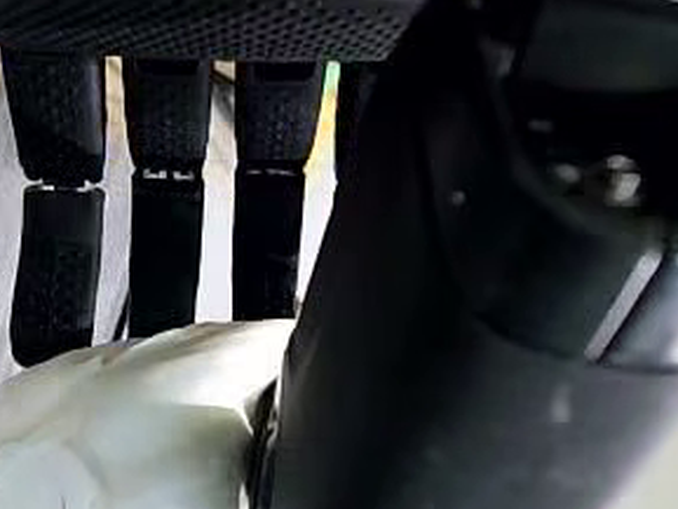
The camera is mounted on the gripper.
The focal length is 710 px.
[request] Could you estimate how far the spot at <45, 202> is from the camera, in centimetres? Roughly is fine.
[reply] Approx. 14 cm.
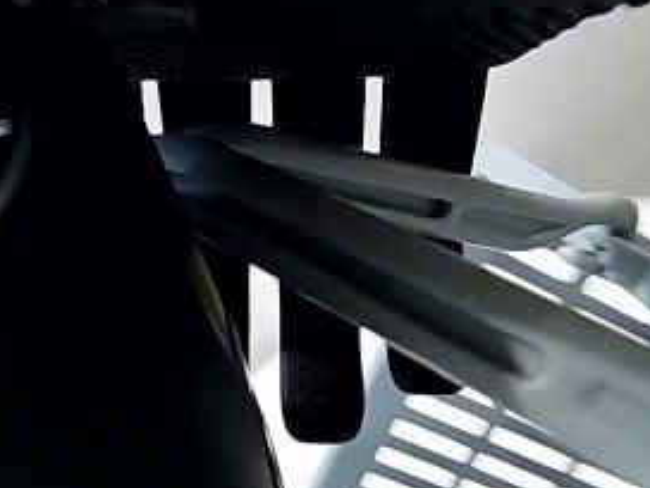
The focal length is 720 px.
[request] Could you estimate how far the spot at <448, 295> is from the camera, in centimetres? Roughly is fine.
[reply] Approx. 9 cm.
